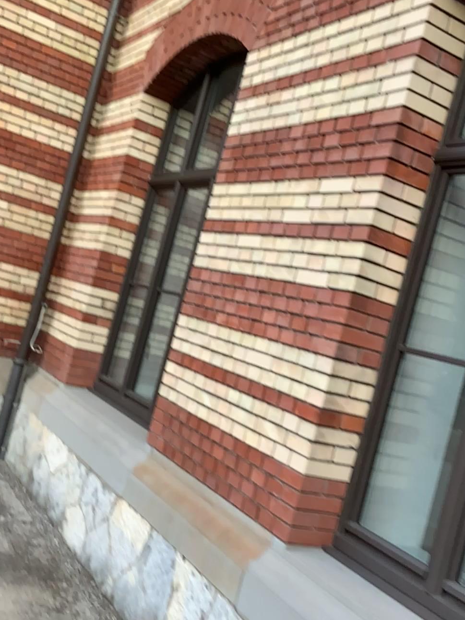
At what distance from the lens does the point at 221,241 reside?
4.15 meters

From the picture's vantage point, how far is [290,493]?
10.4 ft

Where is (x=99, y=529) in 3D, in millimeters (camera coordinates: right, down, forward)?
(-782, 1290, 4529)

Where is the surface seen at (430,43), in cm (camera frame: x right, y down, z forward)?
(82, -110, 315)

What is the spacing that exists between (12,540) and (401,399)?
8.66ft

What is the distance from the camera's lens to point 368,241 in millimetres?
3148

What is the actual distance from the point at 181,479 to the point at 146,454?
59 centimetres

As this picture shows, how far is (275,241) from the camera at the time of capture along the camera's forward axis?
3.69m

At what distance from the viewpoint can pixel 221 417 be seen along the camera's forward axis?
12.3ft

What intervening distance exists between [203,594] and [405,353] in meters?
1.38

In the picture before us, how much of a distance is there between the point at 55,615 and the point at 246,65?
3.16 metres

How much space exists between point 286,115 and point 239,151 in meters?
0.43

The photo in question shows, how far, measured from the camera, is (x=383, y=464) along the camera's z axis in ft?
10.9

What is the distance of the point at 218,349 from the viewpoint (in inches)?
154

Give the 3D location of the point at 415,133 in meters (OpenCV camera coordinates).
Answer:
(0.75, -0.72, 3.12)

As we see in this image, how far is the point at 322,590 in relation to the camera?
2.79 meters

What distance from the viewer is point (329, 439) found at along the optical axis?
10.2ft

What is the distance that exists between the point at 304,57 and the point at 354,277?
4.42ft
